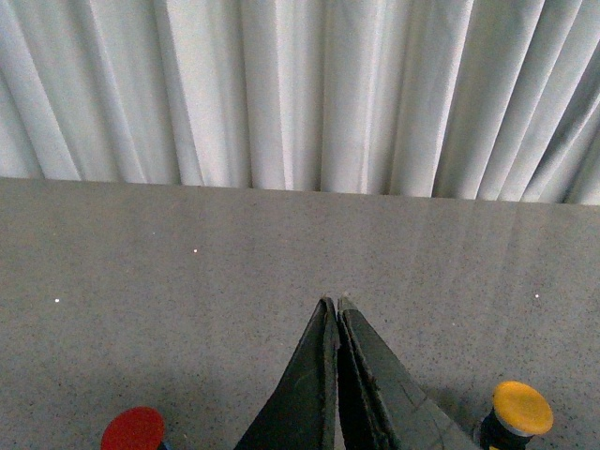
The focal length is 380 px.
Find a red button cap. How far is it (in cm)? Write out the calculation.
Location: (134, 430)
Endpoints: (106, 427), (164, 427)
Apparent span = 164 − 106 = 58 px
True span ≈ 3.8 cm
Distance from the camera = focal length × true span / apparent span = 380 × 3.8 / 58 = 24.9 cm
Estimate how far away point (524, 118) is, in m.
0.595
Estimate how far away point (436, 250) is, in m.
0.556
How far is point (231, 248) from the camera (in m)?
0.555
